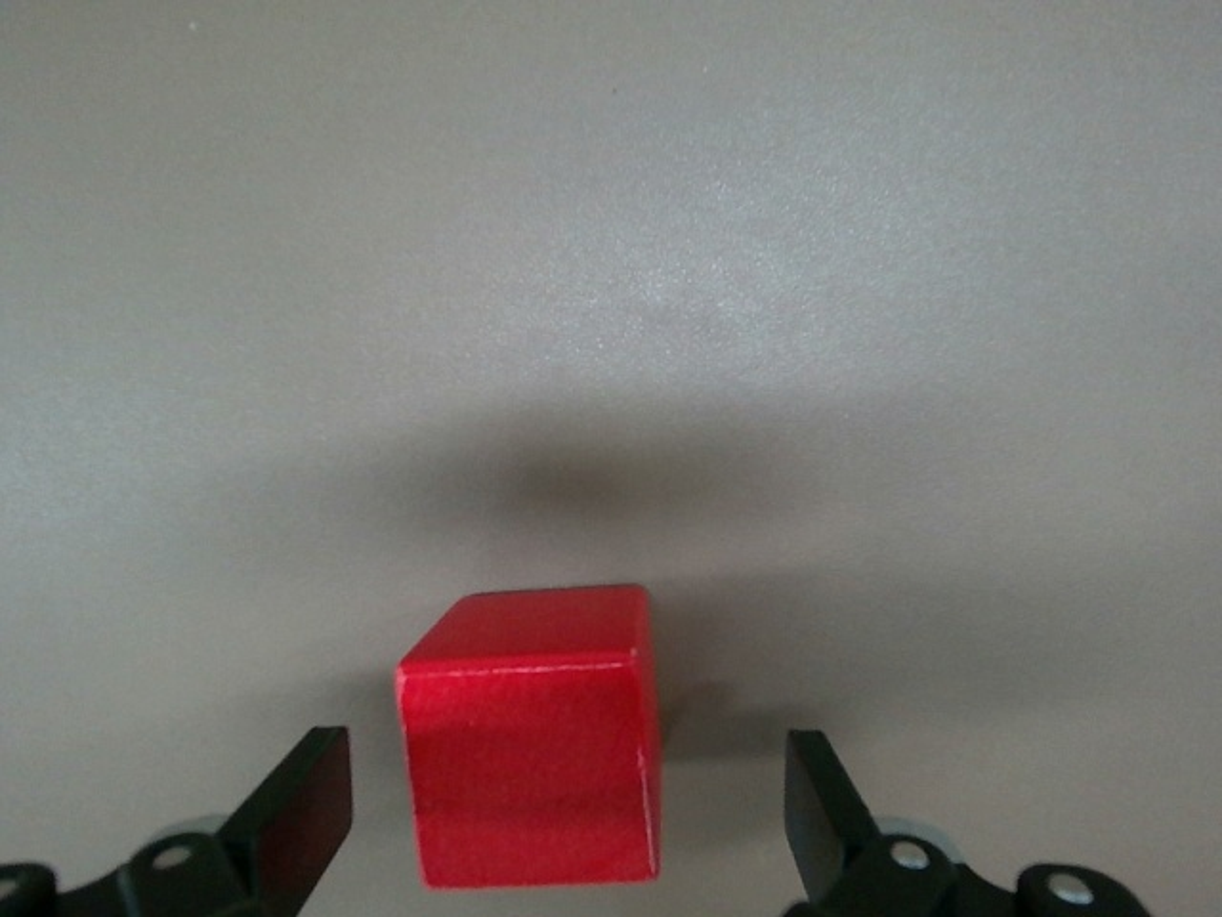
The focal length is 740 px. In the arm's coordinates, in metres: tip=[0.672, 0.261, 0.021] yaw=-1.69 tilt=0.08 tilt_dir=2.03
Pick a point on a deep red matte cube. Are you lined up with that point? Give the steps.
Deep red matte cube: pixel (529, 734)
Where the gripper would land: (570, 746)
Error right in the picture ~ -0.005 m
Error up in the picture ~ 0.010 m
Picture right, in the arm's axes = (cos(yaw), sin(yaw)) = (cos(-1.69), sin(-1.69)) = (-0.119, -0.993)
Picture up, in the arm's axes = (-sin(yaw), cos(yaw)) = (0.993, -0.119)
Move = error right * picture right + error up * picture up = -0.005 * (-0.119, -0.993) + 0.010 * (0.993, -0.119) = (0.011, 0.004) m
New position = tip + move = (0.672, 0.261) + (0.011, 0.004) = (0.683, 0.265) m
Length of the move = sqrt(0.011**2 + 0.004**2) = 0.012 m
Lined up (within 0.02 m)? 0.012 < 0.02, so yes
